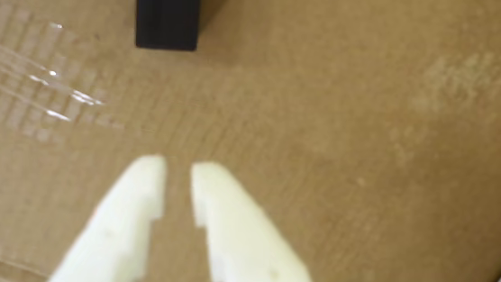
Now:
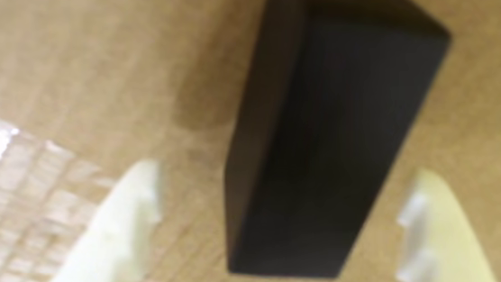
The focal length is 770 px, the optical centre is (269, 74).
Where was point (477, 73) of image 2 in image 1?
out of view
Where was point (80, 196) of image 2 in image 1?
[68, 58]
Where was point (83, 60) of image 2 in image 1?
out of view
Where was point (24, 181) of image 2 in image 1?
[37, 49]
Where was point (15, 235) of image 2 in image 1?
[33, 90]
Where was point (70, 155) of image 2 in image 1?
[61, 29]
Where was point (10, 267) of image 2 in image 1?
[31, 116]
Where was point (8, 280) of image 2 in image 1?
[30, 127]
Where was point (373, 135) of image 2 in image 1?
out of view
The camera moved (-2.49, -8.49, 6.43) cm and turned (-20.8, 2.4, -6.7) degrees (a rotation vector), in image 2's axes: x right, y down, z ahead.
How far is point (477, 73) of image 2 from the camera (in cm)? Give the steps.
Same point in image 1: out of view, so can't triangulate
Depth by eye ≈ 8.8 cm
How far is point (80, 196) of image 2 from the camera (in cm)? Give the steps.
Same point in image 1: (68, 58)
Lens distortion: small
Corrected for the turn = (68, 58) rotated by (20.8, -2.4, 6.7) degrees = (35, -267)
Shift in y = -267 - 196 = -463 px
Pixels from centre = -267 - 74 = -341 px
Depth = (focal length * move down - pixels from centre * move ahead) / shift = (770 * (-8.49) - (-341) * 6.43) / (-463) = (-6537.3 - (-2192.63)) / (-463) = -4344.67 / (-463) = 9.4 cm
